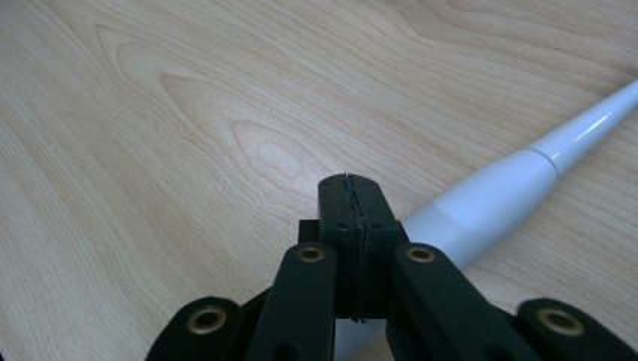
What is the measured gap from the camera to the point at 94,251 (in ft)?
0.461

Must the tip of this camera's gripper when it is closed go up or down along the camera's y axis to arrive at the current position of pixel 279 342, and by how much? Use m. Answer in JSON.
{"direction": "down", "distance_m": 0.017}

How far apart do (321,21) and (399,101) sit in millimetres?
67

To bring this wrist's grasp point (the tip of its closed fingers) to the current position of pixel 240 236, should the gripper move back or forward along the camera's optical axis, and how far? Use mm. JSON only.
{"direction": "forward", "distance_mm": 22}

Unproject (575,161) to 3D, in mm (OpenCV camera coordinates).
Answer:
(100, -7, 126)

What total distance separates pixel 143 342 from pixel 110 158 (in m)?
0.089

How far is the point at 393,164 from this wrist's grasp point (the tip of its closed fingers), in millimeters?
36

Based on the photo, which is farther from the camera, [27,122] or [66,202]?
[27,122]

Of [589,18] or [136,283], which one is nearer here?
[136,283]

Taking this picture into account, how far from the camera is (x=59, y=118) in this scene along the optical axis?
0.577 ft

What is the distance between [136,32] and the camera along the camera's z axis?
0.644 ft

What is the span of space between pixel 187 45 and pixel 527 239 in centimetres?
19.1

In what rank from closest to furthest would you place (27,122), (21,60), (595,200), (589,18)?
(595,200)
(589,18)
(27,122)
(21,60)

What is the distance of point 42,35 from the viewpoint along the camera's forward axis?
0.681ft

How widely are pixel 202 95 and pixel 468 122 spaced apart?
0.423ft

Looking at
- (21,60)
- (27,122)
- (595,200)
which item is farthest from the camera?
(21,60)

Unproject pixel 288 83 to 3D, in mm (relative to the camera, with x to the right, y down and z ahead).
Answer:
(-15, -48, 163)

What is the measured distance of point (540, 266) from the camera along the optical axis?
11.4cm

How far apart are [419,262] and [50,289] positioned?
15.3cm

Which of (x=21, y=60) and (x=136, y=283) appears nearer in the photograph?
(x=136, y=283)

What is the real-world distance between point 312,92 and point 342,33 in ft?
0.131

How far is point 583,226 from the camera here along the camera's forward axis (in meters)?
0.117

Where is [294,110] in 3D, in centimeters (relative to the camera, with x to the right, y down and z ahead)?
(-1.2, -3.3, 15.6)

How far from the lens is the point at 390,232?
0.077 m

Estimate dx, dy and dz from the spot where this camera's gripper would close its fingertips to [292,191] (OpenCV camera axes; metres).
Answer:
(-0.020, -0.002, 0.027)

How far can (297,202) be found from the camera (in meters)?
0.137

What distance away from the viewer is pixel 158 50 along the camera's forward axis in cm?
18.7
